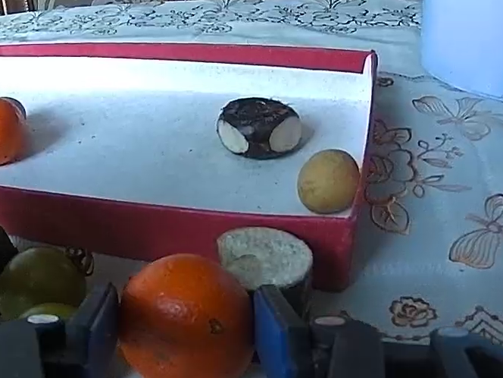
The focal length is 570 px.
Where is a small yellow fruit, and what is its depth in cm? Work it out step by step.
Pixel: (329, 178)
Edge pixels: (297, 181), (360, 181)
Span in the image = 360 - 297 = 63 px
True span ≈ 2.8 cm
Distance from the camera = focal length * true span / span in the image = 570 * 2.8 / 63 = 25.3 cm
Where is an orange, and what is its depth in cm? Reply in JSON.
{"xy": [186, 315], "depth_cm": 12.7}
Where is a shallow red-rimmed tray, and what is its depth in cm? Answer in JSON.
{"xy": [127, 171], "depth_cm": 30.6}
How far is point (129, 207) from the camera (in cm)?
21.9
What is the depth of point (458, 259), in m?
0.21
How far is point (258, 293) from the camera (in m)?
0.13
